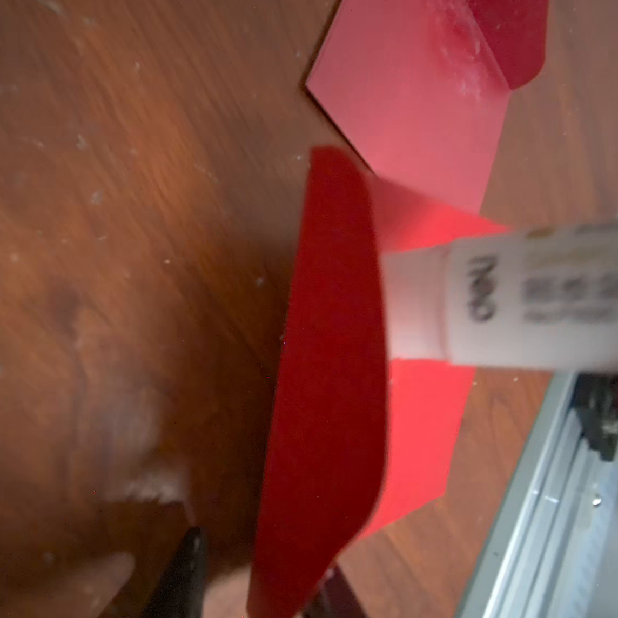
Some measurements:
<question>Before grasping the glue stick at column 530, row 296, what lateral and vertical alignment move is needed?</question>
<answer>4.5 centimetres right; 6.6 centimetres up</answer>
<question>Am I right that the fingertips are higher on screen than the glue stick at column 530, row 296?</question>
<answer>no</answer>
